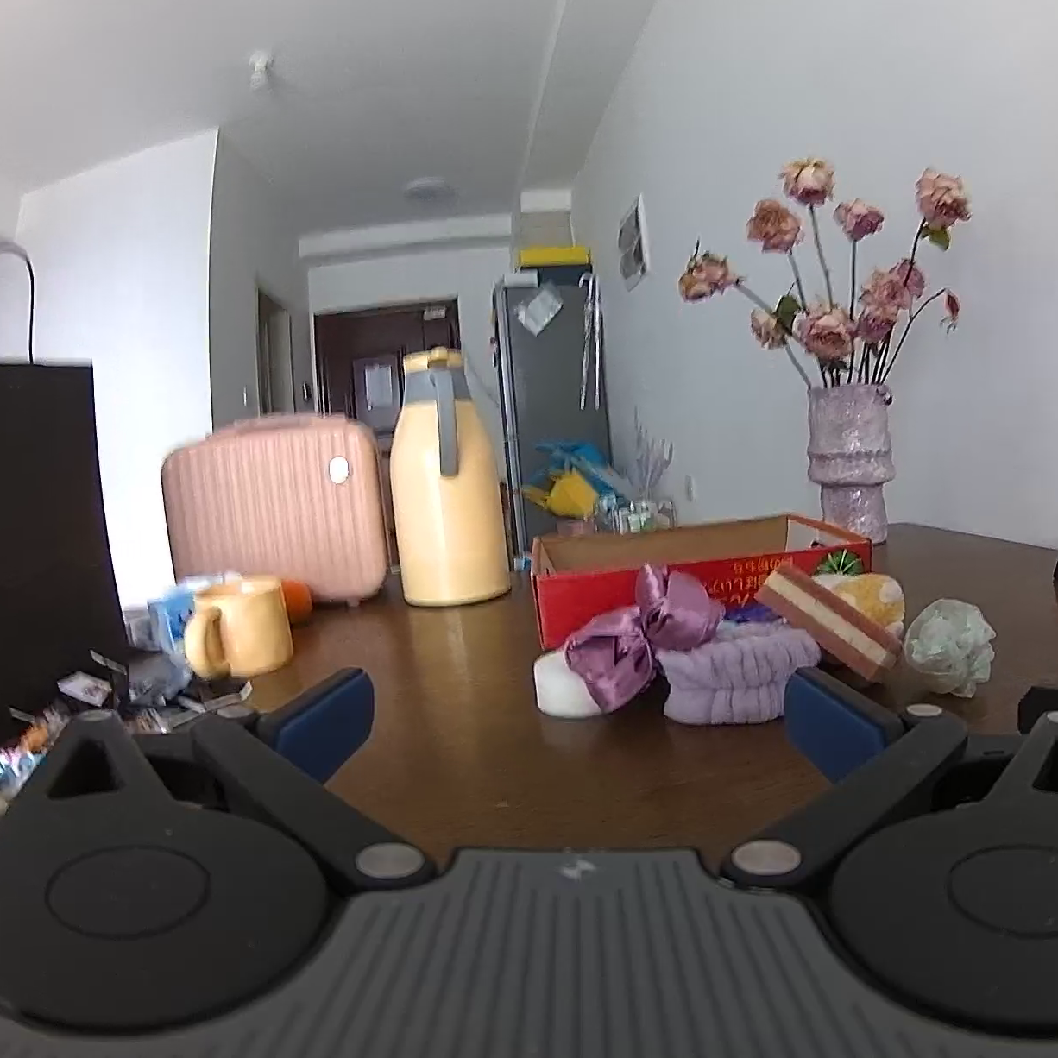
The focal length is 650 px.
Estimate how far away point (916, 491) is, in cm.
105.6
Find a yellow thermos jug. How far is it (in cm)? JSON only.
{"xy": [448, 514], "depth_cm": 76.7}
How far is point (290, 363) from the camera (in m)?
4.183
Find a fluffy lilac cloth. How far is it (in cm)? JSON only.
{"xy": [736, 677], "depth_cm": 39.0}
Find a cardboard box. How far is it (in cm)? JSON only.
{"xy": [582, 576], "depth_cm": 57.3}
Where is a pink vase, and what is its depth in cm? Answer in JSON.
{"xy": [851, 440], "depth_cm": 88.6}
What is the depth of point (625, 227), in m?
2.650
